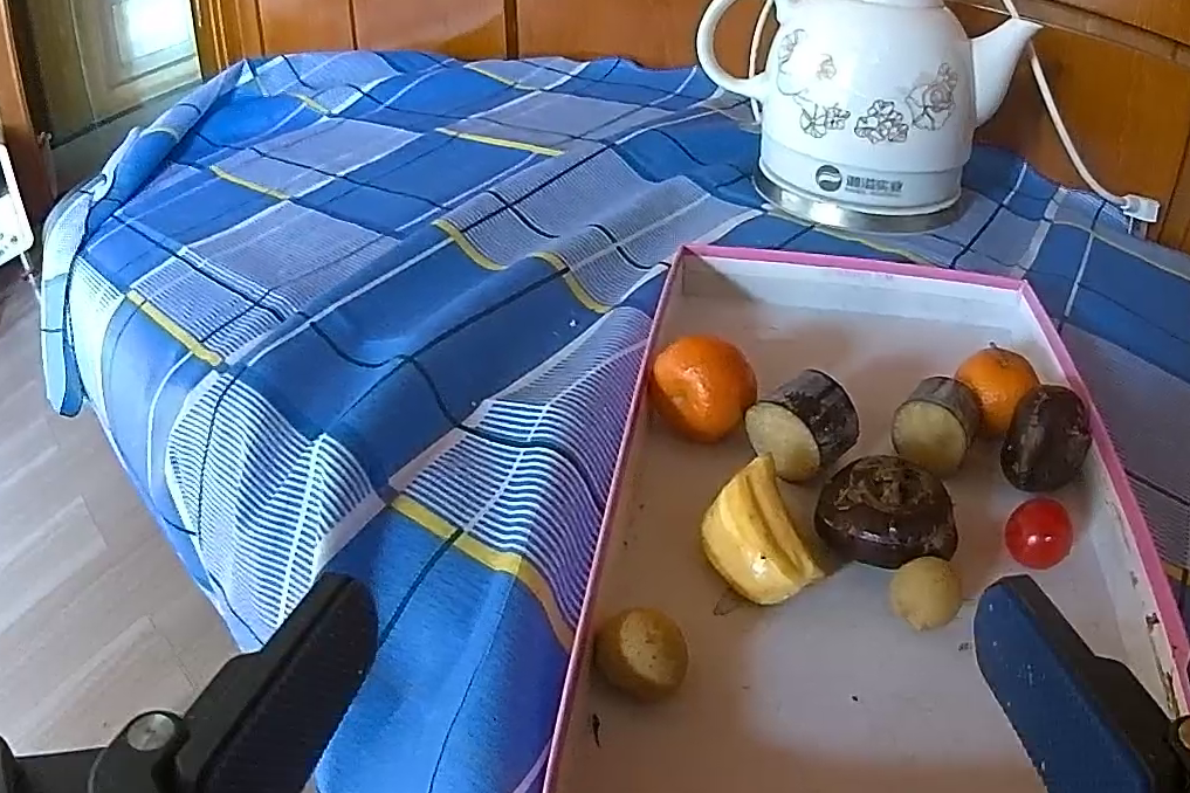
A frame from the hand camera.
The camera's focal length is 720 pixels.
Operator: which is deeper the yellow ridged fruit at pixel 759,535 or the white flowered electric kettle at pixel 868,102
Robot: white flowered electric kettle
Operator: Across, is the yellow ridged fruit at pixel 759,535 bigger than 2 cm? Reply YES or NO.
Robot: YES
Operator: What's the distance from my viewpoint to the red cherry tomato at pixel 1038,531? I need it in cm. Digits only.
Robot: 22.4
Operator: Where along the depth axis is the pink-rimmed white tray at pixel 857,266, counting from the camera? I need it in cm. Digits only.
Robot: 35.8
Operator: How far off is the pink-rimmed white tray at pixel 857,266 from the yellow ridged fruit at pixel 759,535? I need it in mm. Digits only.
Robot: 187
